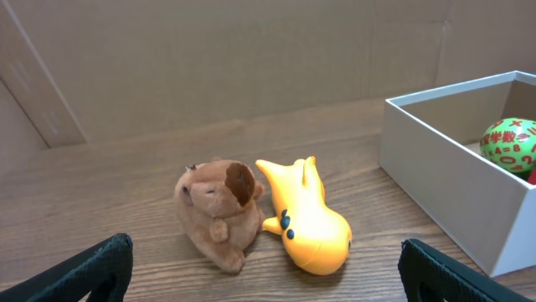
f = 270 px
What width must the gripper clear to close on the brown plush animal @ (219, 209)? I need it in inches.

4.0 inches.

how far away is the yellow toy @ (306, 220) from the brown plush animal @ (219, 209)
I need it in inches.

3.1 inches.

Guess how far the yellow toy @ (306, 220) is from the lens. I need it in inches.

9.6 inches.

